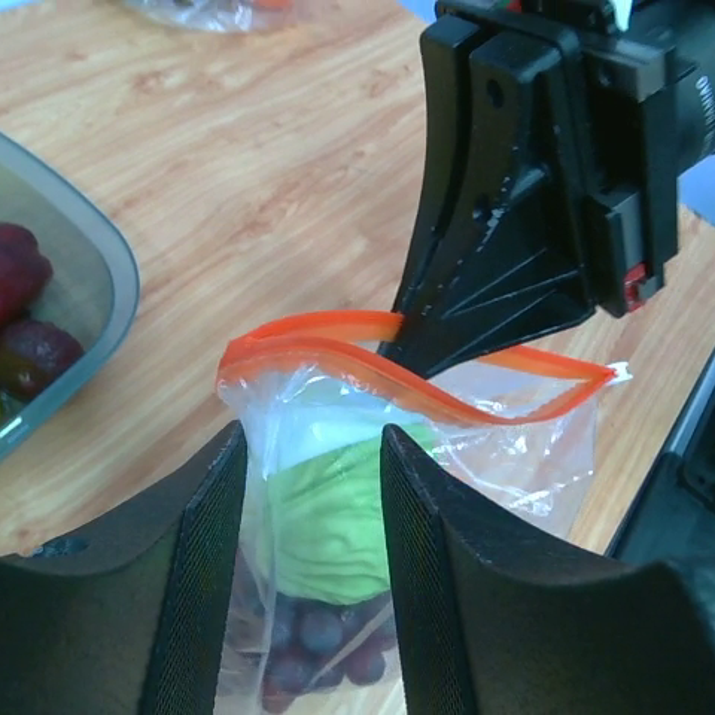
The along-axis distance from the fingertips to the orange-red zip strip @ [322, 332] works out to five centimetres.
